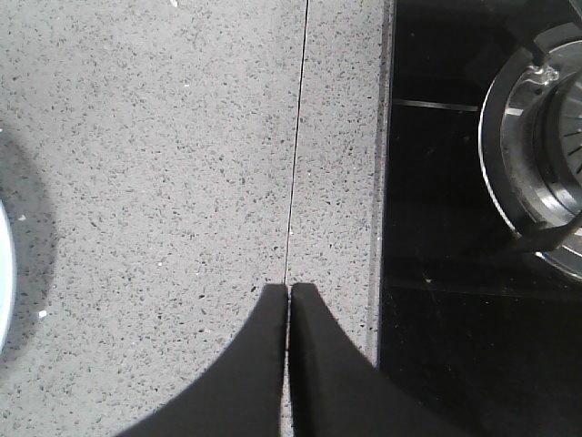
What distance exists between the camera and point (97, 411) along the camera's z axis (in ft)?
0.826

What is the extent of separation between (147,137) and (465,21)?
23.1 cm

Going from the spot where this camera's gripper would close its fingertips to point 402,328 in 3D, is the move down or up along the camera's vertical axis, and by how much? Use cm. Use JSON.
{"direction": "down", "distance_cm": 4.4}

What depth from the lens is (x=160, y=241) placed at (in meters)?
0.273

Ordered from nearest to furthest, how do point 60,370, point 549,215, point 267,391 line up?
point 267,391
point 60,370
point 549,215

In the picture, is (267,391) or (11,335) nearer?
(267,391)

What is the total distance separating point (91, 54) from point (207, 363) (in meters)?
0.211

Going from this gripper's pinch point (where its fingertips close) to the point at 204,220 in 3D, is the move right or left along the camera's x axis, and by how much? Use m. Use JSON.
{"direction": "left", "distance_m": 0.054}

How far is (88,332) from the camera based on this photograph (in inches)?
10.24

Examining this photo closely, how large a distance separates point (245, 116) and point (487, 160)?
15.8cm

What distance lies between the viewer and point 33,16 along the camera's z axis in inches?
11.89

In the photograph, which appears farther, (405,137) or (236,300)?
(405,137)

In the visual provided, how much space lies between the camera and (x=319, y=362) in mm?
79

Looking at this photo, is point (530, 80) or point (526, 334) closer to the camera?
point (526, 334)

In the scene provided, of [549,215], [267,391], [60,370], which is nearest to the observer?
[267,391]

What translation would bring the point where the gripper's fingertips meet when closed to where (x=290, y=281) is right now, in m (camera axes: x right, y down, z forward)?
(-0.001, 0.017, 0.152)

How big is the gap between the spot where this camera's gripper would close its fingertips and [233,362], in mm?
43

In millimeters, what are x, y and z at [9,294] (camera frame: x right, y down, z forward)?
(-149, 48, 240)

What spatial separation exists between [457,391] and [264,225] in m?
0.149

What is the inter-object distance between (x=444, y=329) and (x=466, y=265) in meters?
0.041

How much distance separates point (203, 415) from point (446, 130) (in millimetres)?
274

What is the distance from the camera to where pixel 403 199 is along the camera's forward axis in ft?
0.941

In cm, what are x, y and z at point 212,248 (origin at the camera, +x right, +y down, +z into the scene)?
(-4.8, 2.7, 27.4)

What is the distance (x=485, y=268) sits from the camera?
11.07 inches

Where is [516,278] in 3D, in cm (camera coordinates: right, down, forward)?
(13.9, 4.6, 28.1)

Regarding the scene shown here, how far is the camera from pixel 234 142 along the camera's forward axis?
11.38 inches

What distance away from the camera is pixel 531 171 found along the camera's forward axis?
0.287 metres
